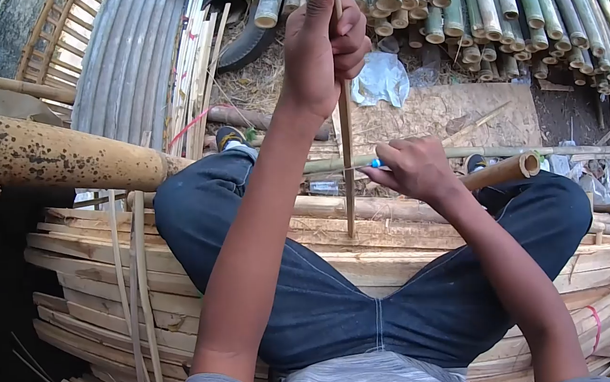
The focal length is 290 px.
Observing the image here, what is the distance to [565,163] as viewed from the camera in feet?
3.917

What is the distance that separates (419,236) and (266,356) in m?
0.408

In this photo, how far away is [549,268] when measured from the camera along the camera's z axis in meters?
0.311

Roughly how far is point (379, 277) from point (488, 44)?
115.3cm

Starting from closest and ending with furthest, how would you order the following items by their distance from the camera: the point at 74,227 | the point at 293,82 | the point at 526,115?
the point at 293,82 < the point at 74,227 < the point at 526,115

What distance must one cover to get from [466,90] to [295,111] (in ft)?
4.668

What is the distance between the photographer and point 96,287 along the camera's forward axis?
64.9cm

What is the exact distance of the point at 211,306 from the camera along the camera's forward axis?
260 mm

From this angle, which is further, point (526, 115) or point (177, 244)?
point (526, 115)

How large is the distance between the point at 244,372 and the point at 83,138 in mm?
361

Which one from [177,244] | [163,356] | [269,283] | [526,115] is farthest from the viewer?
[526,115]

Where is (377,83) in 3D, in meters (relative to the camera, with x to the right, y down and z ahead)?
(0.344, -0.519, 1.301)

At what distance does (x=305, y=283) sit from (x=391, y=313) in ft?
0.485

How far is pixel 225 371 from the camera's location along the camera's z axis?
0.246 meters

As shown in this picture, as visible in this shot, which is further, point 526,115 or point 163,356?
point 526,115

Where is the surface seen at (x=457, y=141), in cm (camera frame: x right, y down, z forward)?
(74.3, -25.6, 127.4)

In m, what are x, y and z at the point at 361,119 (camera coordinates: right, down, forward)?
(0.266, -0.338, 1.331)

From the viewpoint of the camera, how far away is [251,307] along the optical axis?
26.5 cm

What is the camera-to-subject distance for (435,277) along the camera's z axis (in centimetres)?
41.5

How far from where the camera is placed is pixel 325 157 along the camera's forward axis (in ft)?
4.338

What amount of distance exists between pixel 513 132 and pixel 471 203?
53.40 inches

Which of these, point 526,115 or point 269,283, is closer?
point 269,283

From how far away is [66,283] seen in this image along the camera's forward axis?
0.670 metres
